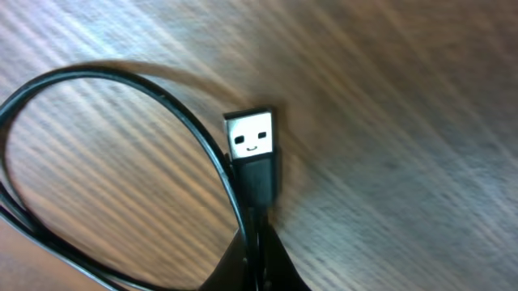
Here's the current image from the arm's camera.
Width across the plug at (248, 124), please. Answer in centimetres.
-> 1.4 centimetres.
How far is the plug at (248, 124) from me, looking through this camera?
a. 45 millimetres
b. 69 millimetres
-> b. 69 millimetres
